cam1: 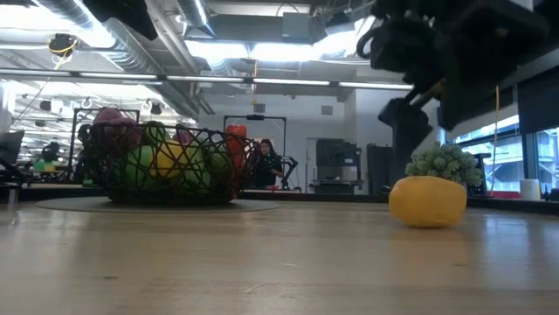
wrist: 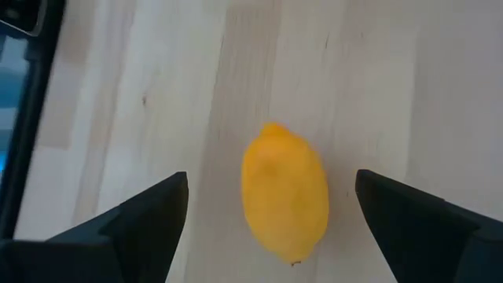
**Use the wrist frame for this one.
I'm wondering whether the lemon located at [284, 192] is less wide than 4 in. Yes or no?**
Yes.

